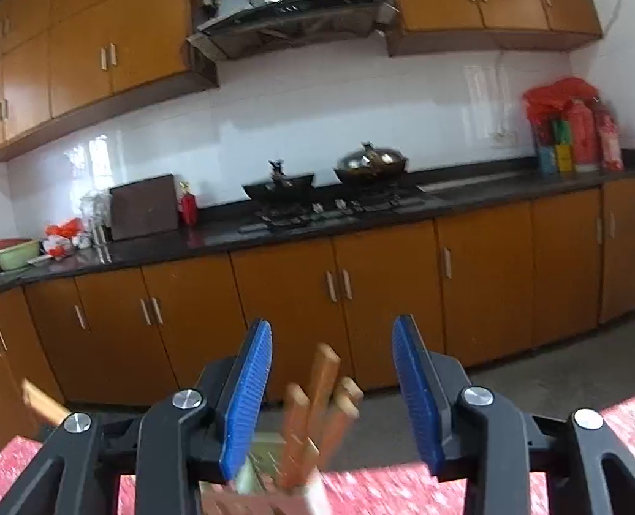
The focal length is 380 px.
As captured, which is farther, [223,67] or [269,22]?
[223,67]

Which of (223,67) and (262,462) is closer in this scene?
(262,462)

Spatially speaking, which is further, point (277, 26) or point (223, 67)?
point (223, 67)

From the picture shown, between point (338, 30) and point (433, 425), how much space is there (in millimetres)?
1876

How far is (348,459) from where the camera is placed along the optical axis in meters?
1.203

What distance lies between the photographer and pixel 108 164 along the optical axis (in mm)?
1894

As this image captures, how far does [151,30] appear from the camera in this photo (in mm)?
1361

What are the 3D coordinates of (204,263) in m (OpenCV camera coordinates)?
(-0.429, 0.026, 1.393)

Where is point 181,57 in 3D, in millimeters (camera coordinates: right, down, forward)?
(-599, -854, 1396)

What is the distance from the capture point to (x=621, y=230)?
4.296 feet

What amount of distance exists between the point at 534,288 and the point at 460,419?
158.1cm

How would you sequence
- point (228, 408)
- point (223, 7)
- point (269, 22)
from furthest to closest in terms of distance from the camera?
1. point (223, 7)
2. point (269, 22)
3. point (228, 408)

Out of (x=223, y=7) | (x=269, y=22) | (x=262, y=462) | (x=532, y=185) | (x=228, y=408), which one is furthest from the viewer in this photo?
(x=223, y=7)

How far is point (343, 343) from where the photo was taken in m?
1.463

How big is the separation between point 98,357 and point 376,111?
71.55 inches

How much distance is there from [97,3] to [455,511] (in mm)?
2189

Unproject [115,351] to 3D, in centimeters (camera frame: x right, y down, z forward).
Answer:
(-91.6, 44.0, 150.9)

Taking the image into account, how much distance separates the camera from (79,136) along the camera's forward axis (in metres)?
1.864

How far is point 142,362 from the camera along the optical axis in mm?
1514

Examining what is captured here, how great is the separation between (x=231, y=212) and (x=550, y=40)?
1.918 metres

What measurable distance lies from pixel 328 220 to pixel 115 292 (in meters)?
0.943

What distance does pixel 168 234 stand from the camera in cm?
180.0

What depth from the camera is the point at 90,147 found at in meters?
1.877
